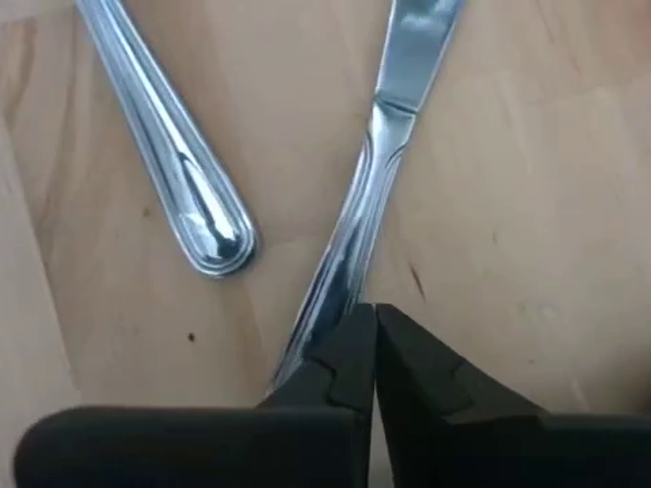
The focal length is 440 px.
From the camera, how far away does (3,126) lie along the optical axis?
12.0cm

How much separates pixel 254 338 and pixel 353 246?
1.39 inches

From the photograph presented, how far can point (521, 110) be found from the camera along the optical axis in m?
0.116

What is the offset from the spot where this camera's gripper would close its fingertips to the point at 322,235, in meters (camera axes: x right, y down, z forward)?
(-0.015, -0.022, 0.010)

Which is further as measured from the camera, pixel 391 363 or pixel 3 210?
pixel 3 210

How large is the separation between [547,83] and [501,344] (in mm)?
71

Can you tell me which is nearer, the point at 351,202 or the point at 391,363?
the point at 391,363

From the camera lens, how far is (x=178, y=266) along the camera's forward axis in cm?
11.7

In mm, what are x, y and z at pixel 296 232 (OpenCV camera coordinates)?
(-8, -3, 119)

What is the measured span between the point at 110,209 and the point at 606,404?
14.0 centimetres

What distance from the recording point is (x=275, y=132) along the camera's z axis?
117mm

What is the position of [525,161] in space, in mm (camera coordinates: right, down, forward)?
(53, -22, 116)

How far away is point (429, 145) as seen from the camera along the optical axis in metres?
0.115

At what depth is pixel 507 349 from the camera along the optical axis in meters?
0.113

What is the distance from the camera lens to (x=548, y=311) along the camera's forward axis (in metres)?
0.114

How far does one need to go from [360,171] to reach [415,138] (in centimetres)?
1.7

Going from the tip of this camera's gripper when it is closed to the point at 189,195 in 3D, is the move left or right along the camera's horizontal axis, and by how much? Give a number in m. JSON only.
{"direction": "left", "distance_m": 0.050}

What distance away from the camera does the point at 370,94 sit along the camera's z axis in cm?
11.5

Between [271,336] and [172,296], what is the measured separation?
2.8 cm

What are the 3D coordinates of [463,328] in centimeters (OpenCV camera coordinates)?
(3.6, 2.2, 11.3)

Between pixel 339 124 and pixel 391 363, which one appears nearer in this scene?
pixel 391 363

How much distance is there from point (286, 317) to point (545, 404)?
72 mm

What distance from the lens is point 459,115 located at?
4.56 inches

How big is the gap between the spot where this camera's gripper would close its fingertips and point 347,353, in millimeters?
34

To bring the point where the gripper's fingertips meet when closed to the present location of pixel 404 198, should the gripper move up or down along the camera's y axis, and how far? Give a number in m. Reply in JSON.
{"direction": "up", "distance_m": 0.031}
